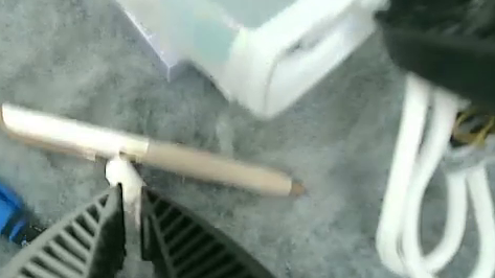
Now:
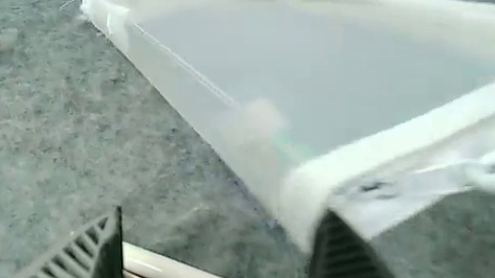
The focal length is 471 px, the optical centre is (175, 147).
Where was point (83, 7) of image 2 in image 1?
out of view
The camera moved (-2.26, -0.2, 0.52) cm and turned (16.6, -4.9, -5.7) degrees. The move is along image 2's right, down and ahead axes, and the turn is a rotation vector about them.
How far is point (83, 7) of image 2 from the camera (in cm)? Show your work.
Same point in image 1: out of view, so can't triangulate
Estimated depth ≈ 23.9 cm
